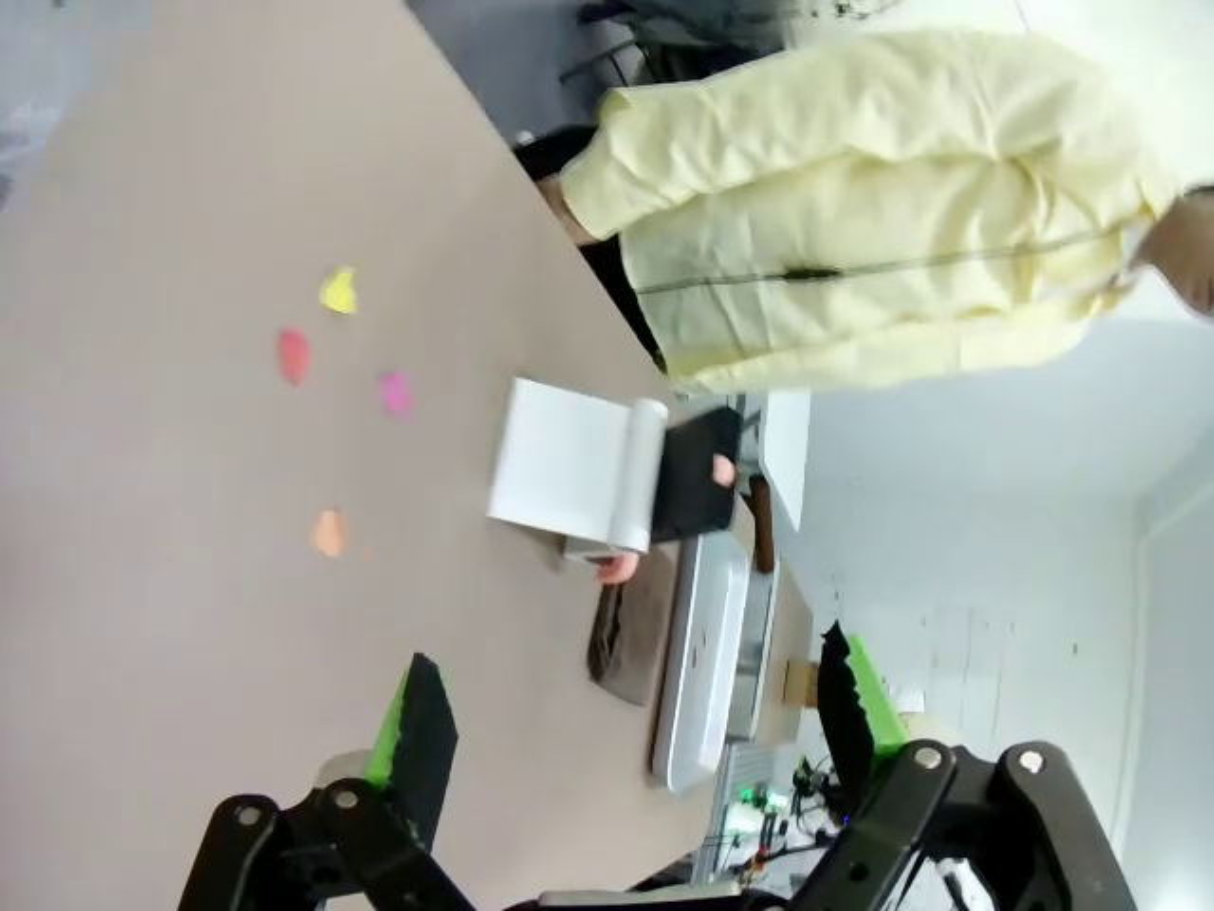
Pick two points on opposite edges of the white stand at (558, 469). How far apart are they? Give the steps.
Actual size ≈ 11.0 cm
Edges: (498, 460), (655, 485)
Apparent size = √((655 - 498)² + (485 - 460)²) = 159 px
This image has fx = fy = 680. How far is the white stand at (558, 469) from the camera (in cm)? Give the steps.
Distance = focal length · actual size / apparent size = 680 · 11.0 / 159 = 47.0 cm
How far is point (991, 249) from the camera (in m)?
0.618
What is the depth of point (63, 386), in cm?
18.9
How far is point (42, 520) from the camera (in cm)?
18.3
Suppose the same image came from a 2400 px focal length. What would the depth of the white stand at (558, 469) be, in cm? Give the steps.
Distance = focal length · actual size / apparent size = 2400 · 11.0 / 159 = 166.0 cm
